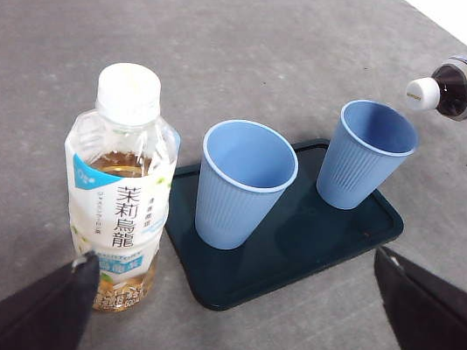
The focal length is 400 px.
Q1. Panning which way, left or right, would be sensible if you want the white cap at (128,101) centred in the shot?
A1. left

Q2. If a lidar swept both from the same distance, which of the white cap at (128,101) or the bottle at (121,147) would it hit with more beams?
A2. the bottle

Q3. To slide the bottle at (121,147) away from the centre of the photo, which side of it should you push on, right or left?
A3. right

